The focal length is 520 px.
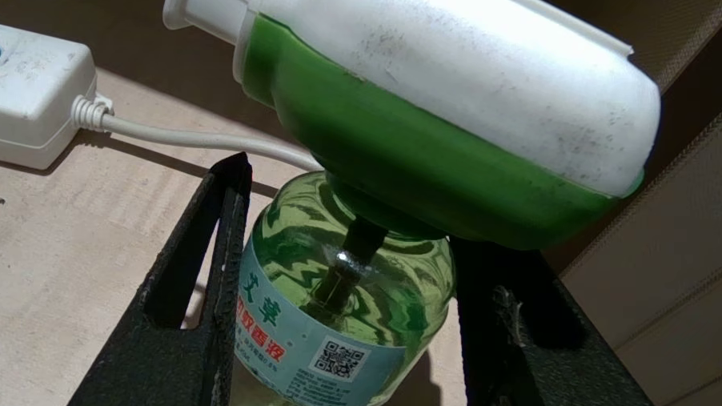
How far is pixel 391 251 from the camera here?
10.4 centimetres

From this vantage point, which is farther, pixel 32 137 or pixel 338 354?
pixel 32 137

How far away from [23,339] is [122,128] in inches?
3.64

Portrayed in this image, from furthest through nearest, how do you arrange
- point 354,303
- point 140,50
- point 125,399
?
point 140,50 > point 354,303 > point 125,399

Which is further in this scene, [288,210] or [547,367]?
[288,210]

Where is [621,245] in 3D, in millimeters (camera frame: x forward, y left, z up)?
(218, -103, -17)

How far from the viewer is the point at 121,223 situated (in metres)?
0.193

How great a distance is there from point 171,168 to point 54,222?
0.053 meters

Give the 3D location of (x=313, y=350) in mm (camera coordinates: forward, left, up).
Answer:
(101, 10, -29)

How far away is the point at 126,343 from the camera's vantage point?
73 mm

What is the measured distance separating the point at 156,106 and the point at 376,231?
182 mm

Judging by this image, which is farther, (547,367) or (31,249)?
(31,249)

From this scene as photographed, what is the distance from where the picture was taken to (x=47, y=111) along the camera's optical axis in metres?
0.184

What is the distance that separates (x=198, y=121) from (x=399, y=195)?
0.601 feet

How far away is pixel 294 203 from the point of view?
110 mm

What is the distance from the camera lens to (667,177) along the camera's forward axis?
0.191m

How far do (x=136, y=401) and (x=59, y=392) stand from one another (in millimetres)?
108

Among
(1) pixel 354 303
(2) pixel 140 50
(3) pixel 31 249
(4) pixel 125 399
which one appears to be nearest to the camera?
(4) pixel 125 399

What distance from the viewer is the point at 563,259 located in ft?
0.760

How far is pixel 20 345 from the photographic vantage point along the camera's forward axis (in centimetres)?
15.3

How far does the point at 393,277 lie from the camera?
103 millimetres

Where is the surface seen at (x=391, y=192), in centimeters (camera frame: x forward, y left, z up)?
(8.6, -0.5, 0.2)

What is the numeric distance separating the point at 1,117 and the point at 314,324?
15.7cm
